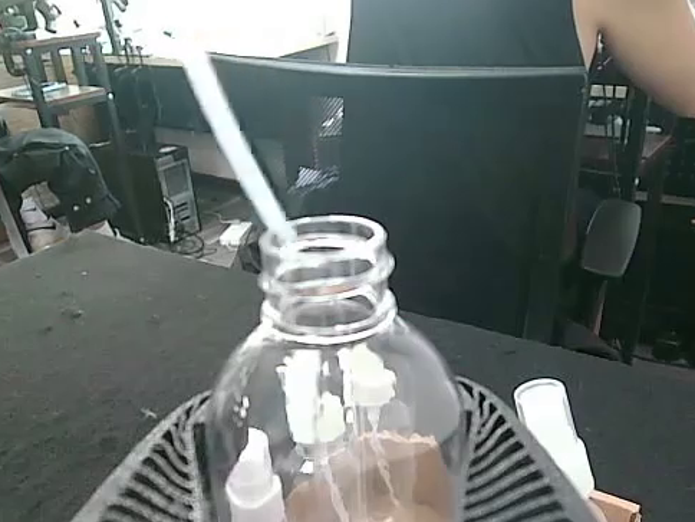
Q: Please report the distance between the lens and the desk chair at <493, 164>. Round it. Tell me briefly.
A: 68 centimetres from the camera.
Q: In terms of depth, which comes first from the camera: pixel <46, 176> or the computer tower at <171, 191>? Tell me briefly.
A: Pixel <46, 176> is the nearer one.
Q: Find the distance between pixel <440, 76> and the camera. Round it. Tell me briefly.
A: Roughly 66 centimetres from the viewpoint.
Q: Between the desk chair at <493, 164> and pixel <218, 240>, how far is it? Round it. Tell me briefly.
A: About 177 centimetres apart.
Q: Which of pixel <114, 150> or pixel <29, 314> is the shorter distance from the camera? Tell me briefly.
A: Pixel <29, 314> is the nearer one.
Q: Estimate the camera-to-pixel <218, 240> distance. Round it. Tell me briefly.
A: Roughly 235 centimetres from the viewpoint.
